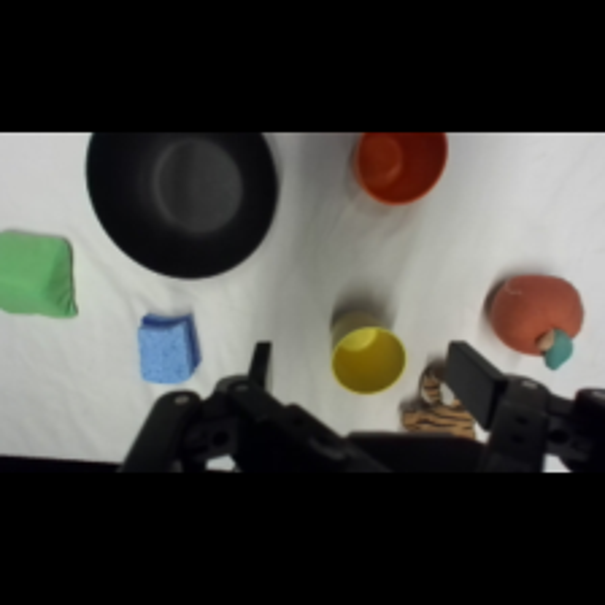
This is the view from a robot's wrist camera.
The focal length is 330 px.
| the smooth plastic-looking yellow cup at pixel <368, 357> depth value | 40.1 centimeters |
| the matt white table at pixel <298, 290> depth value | 39.9 centimeters |
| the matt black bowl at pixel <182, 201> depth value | 36.2 centimeters |
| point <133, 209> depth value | 34.0 centimeters |
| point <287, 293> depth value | 40.0 centimeters |
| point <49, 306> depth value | 36.2 centimeters |
